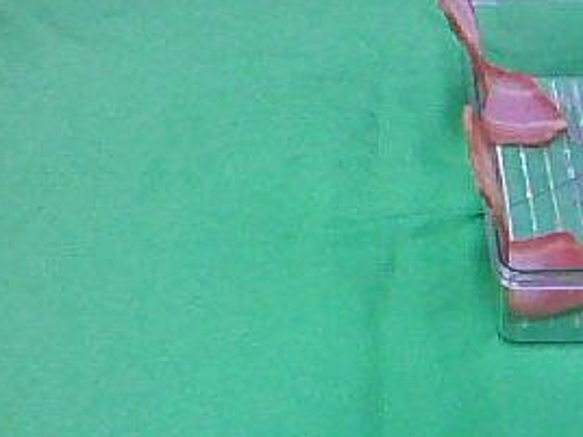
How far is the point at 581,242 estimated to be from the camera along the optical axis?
474 mm

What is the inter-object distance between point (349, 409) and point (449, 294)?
73mm

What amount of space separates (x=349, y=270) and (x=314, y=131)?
0.092 metres

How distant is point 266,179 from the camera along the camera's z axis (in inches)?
20.18

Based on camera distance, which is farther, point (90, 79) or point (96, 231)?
point (90, 79)

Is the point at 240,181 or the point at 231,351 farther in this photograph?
the point at 240,181

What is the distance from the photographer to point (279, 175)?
513 millimetres

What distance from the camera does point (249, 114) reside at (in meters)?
0.545

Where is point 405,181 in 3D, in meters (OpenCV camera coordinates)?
(0.054, -0.018, 0.507)

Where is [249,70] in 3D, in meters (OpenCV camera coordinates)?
(-0.022, -0.077, 0.569)

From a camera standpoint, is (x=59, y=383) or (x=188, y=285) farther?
(x=188, y=285)

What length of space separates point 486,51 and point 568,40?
42mm

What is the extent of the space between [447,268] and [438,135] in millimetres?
87

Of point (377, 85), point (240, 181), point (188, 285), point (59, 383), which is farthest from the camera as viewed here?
point (377, 85)

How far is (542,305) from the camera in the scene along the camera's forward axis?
16.68 inches

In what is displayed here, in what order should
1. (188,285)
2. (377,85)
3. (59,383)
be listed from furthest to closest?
1. (377,85)
2. (188,285)
3. (59,383)

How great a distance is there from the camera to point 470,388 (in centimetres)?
42.5

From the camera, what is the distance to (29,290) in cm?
47.2

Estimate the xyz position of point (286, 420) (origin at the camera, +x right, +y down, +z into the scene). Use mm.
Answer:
(-2, 79, 419)

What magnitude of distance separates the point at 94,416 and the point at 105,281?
0.069m

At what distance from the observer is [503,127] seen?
1.723 feet

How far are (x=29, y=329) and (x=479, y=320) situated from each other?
18.9 centimetres

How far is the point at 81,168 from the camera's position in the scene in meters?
0.522
